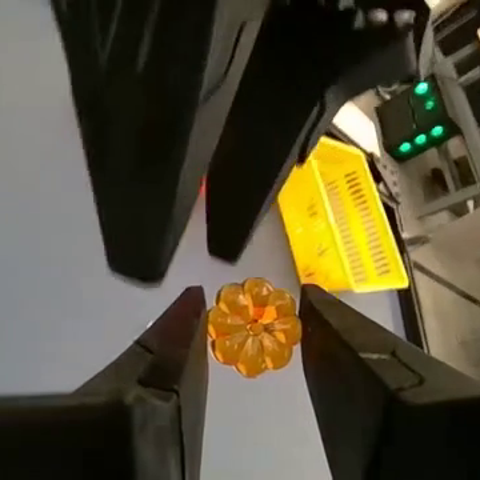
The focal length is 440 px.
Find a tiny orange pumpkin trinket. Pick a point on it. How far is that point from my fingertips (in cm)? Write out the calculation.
Where the fingertips would meet: pixel (250, 313), depth ≈ 10.9 cm
Tiny orange pumpkin trinket: pixel (254, 322), depth ≈ 10.0 cm
Forward = object depth - fingertip depth = 10.0 - 10.9 = -0.9 cm
Right of the fingertips ≈ 0.0 cm
Down from the fingertips ≈ 0.0 cm
Distance = sqrt(forward^2 + right^2 + down^2) = sqrt((-0.9)^2 + 0.0^2 + 0.0^2) = 0.9 cm
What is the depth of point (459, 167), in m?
3.396
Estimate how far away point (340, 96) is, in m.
0.115
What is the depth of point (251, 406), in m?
0.310
